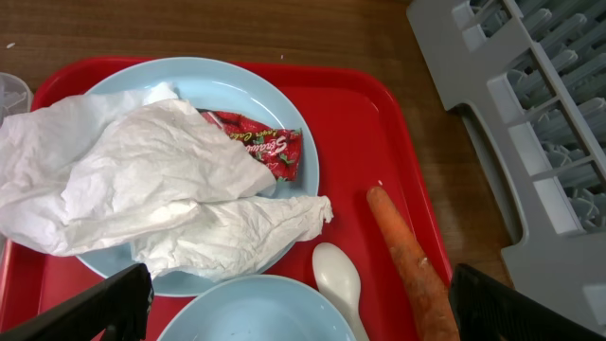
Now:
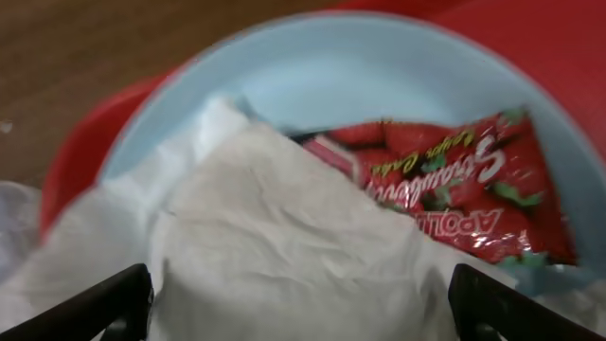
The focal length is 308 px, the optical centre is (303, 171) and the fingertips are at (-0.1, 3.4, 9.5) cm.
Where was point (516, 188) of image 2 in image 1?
[287, 156]
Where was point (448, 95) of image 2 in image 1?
[274, 116]
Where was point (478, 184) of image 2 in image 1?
[274, 153]
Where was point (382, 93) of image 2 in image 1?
[245, 105]
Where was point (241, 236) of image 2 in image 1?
[159, 128]
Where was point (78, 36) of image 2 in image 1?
[86, 16]
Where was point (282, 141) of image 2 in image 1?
[191, 108]
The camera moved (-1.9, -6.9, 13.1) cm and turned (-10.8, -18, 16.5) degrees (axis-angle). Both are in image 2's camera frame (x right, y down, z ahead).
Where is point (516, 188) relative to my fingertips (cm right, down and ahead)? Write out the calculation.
In image 1: (287, 156)
Lens distortion: small
With the camera's turn undone = (287, 156) rotated by (10.8, 18, -16.5) degrees = (373, 87)
Shift in x = 373 - 516 = -143 px
Pixels from centre = 373 - 303 = 70 px
Depth = (focal length × move right - pixels from centre × move ahead) / shift = (308 × (-1.9) - 70 × 13.1) / (-143) = (-585.2 - 917) / (-143) = -1502.2 / (-143) = 10.5 cm
Right of the camera = (x - centre x) × depth / focal length = (516 - 303) × 10.5 / 308 = 7.3 cm
Down from the camera = (y - centre y) × depth / focal length = (188 - 171) × 10.5 / 308 = 0.6 cm
Offset = (right, down, depth) - fingertips = (7.3, 0.6, 10.5) - (-0.1, 3.4, 9.5) = (7.4, -2.8, 1.0) cm
Would closing now pinch that exact spot? no
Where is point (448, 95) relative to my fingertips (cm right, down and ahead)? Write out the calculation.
In image 1: (274, 116)
Lens distortion: small
With the camera's turn undone = (274, 116) rotated by (10.8, 18, -16.5) degrees = (347, 50)
Shift in x = 347 - 448 = -101 px
Pixels from centre = 347 - 303 = 44 px
Depth = (focal length × move right - pixels from centre × move ahead) / shift = (308 × (-1.9) - 44 × 13.1) / (-101) = (-585.2 - 576.4) / (-101) = -1161.6 / (-101) = 11.5 cm
Right of the camera = (x - centre x) × depth / focal length = (448 - 303) × 11.5 / 308 = 5.4 cm
Down from the camera = (y - centre y) × depth / focal length = (95 - 171) × 11.5 / 308 = -2.8 cm
Offset = (right, down, depth) - fingertips = (5.4, -2.8, 11.5) - (-0.1, 3.4, 9.5) = (5.5, -6.2, 2.0) cm
Would closing now pinch that exact spot? no
